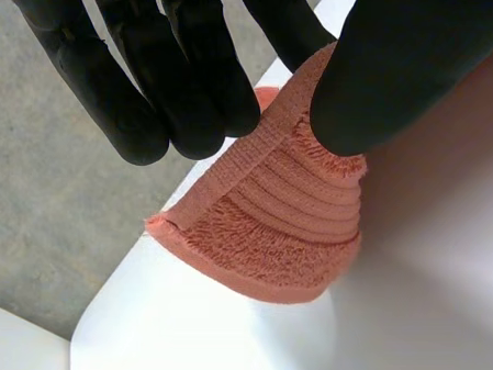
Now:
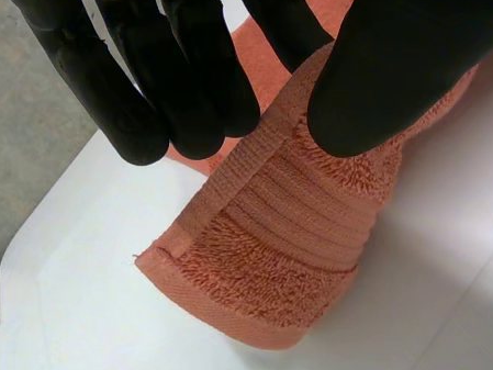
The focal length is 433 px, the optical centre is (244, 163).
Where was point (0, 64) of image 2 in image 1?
[78, 141]
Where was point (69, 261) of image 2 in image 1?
[142, 340]
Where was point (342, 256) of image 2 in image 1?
moved
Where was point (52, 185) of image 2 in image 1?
[122, 257]
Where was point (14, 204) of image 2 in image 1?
[87, 277]
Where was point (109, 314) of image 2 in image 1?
out of view
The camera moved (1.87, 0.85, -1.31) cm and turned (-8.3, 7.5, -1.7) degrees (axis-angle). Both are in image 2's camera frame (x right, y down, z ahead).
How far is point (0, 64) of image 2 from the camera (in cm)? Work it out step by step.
Same point in image 1: (78, 141)
Lens distortion: small
Without the rotation = (78, 141) rotated by (8.3, -7.5, 1.7) degrees = (7, 67)
Parallax in x = 7 - 0 = 7 px, too small to triangulate
Depth by eye: about 53.8 cm
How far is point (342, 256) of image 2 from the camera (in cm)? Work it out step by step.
Same point in image 1: it moved, so can't triangulate
Depth by eye: about 17.6 cm
